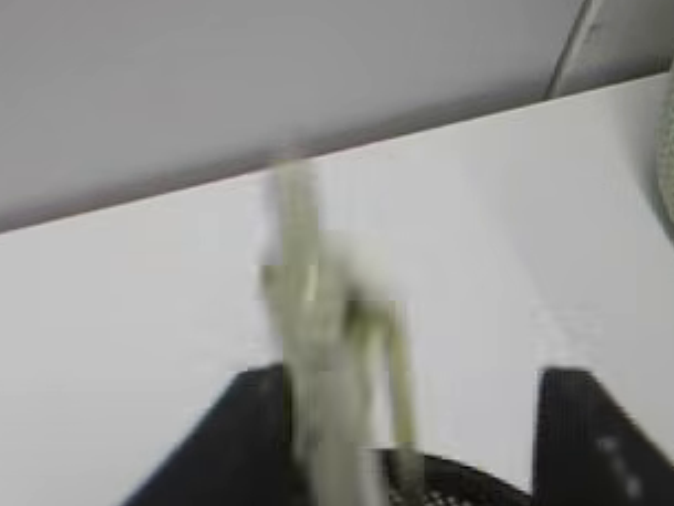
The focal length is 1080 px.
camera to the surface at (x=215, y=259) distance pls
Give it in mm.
303 millimeters
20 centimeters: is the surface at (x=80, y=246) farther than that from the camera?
Yes
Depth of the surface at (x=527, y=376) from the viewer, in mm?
296 millimeters
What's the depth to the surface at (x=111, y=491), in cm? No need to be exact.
26 centimeters
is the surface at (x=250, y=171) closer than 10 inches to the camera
No
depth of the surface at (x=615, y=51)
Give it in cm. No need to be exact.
37 centimeters
